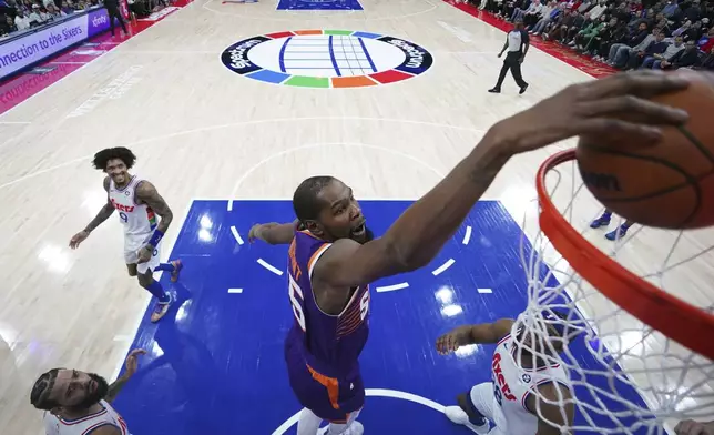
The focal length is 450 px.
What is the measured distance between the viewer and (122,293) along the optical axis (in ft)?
13.7

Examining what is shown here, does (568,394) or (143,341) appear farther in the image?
(143,341)

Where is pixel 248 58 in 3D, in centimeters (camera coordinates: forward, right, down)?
(1095, -266, -391)

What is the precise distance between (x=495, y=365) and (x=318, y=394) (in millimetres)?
964

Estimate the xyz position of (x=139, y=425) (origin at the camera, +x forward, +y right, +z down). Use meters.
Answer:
(3.04, -1.49, 1.42)

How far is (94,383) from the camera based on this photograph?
227 cm

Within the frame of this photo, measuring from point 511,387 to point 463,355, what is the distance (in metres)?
1.40

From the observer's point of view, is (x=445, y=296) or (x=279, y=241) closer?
(x=279, y=241)

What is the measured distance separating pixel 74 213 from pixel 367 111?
16.0ft

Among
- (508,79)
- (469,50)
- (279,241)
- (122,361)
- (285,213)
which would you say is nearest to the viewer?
(279,241)

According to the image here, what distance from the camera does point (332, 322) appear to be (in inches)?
77.0

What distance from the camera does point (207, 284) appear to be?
13.9 ft

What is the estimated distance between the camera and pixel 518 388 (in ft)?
7.25

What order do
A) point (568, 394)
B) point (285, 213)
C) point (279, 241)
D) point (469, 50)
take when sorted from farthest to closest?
1. point (469, 50)
2. point (285, 213)
3. point (279, 241)
4. point (568, 394)

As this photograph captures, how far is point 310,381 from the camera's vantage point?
7.38 feet

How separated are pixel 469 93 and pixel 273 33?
6886 mm

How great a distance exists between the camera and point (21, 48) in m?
9.57

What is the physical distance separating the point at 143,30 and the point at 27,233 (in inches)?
414

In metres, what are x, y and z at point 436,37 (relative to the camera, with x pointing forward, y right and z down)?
(13.13, 2.33, -5.31)

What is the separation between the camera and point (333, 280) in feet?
4.94

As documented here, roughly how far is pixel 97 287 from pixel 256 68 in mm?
7350

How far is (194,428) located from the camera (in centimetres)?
305

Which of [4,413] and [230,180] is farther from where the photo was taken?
[230,180]
